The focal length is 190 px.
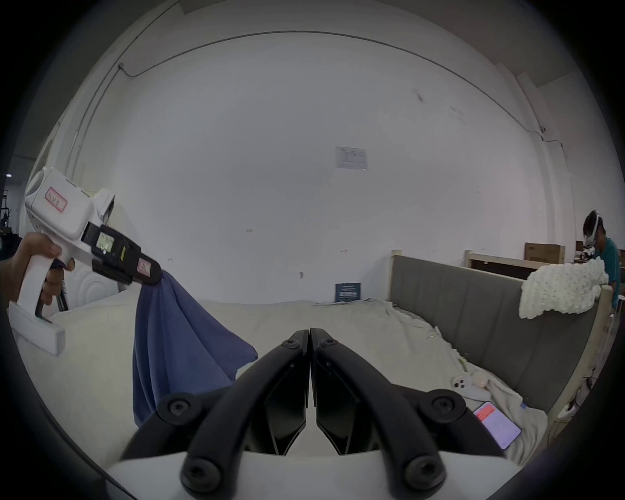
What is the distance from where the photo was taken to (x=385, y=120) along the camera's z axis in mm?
1159

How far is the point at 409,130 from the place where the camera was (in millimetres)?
1179

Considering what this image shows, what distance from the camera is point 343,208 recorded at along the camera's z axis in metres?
1.184

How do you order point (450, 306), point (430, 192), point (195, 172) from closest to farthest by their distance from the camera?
point (450, 306), point (195, 172), point (430, 192)

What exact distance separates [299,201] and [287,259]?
0.386 m

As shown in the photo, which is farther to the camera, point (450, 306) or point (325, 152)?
point (325, 152)

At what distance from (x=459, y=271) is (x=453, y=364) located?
33.3 centimetres

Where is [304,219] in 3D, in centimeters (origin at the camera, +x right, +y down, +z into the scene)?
(-5.2, -19.9, 117.0)

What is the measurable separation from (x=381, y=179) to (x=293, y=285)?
0.954m

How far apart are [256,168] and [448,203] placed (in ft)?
4.989

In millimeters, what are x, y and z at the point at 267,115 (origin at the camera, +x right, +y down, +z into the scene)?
(-332, -981, 1090)

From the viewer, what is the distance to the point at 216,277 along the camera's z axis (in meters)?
1.145

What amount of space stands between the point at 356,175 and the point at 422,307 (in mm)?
916

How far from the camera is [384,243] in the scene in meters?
1.222

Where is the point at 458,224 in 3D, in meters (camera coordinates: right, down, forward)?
(1.252, -0.223, 1.264)

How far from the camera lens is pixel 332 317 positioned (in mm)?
910

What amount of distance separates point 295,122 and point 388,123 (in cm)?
73.2

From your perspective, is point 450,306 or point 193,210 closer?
point 450,306

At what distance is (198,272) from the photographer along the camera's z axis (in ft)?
3.716

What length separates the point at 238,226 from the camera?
1138mm

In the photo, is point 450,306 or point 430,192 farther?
point 430,192

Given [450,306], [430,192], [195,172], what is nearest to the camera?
[450,306]

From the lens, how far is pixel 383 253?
1.226 meters
